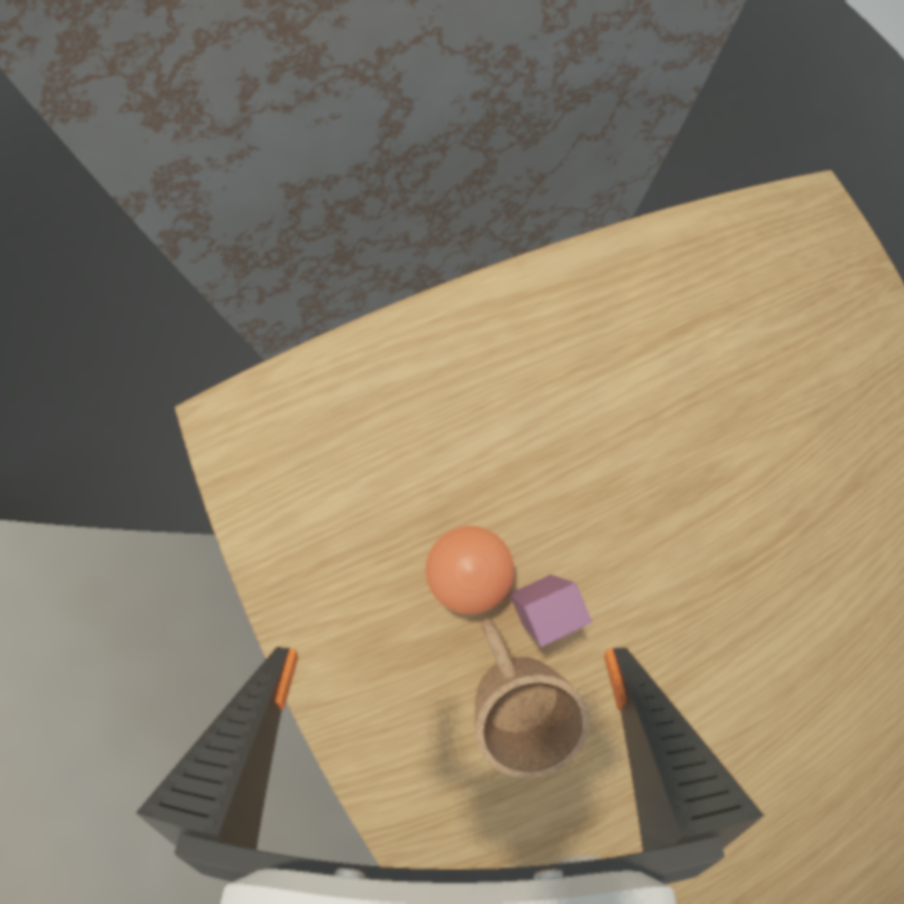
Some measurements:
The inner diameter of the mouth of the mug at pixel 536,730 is 0.070 m.
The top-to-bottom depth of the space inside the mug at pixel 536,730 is 0.072 m.
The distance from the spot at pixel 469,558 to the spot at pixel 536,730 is 0.171 m.
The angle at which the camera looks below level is 80°.
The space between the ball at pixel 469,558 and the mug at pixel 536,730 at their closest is 0.006 m.
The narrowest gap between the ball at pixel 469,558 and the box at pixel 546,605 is 0.007 m.
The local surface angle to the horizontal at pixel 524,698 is 0°.
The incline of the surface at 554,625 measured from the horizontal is 0°.
